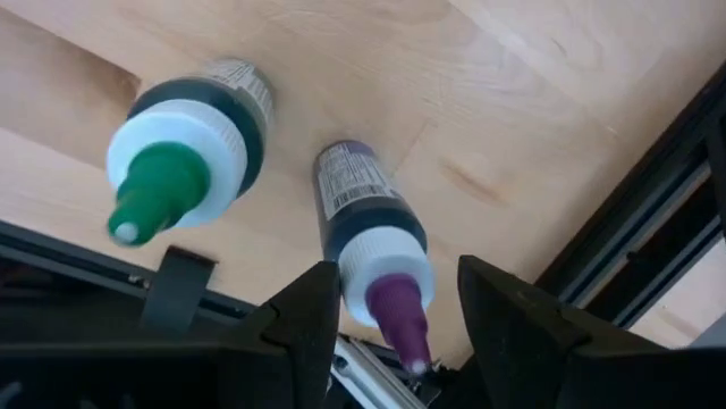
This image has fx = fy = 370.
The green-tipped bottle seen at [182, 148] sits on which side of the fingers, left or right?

left

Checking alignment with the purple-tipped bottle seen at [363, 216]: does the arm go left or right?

left

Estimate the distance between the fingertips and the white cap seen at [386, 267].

1.9 cm

